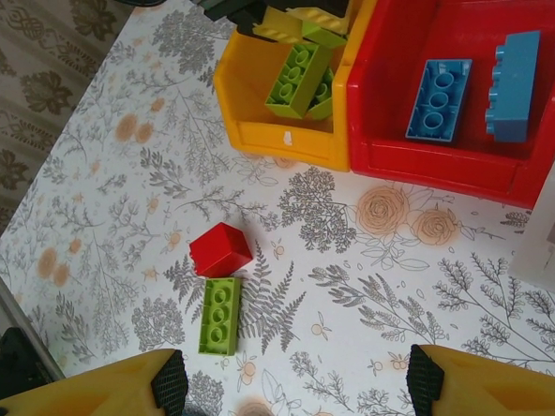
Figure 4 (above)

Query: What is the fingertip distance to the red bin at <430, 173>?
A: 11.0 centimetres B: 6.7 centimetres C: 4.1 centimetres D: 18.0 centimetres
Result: D
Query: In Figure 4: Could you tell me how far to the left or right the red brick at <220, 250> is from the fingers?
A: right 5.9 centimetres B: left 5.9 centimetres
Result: B
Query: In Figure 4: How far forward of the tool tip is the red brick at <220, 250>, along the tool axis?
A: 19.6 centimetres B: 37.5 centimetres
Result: A
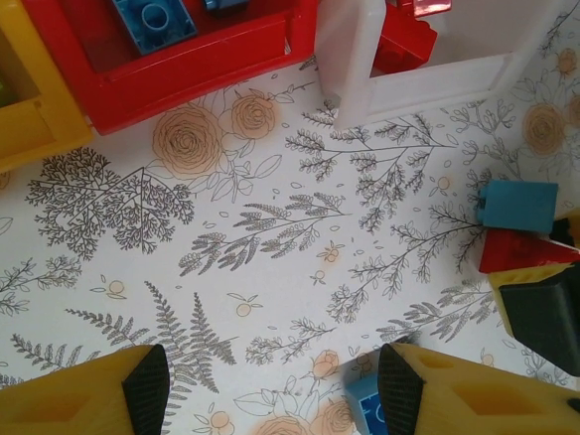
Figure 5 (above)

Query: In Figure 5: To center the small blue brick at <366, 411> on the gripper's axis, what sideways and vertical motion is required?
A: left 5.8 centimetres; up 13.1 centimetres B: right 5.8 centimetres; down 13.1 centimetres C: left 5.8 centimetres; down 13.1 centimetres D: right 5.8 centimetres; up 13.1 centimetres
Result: B
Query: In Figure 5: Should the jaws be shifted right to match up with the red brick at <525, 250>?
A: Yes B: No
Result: A
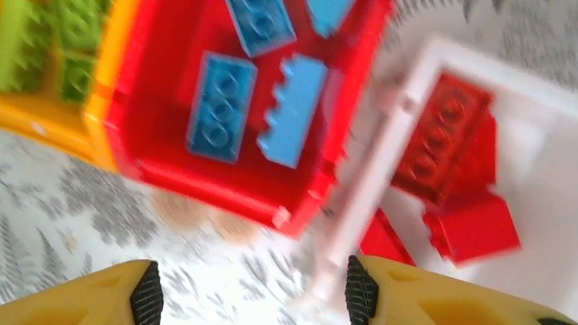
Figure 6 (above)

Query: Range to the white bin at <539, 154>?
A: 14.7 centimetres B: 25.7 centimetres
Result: B
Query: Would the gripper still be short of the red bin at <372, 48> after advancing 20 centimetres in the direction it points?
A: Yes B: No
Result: B
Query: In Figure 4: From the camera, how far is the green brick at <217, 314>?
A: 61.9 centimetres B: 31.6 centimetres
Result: B
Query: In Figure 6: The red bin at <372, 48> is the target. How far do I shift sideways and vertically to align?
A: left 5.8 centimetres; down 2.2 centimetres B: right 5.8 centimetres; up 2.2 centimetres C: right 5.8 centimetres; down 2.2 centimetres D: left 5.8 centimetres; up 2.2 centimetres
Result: B
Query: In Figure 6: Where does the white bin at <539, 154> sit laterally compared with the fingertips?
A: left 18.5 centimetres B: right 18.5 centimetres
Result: B
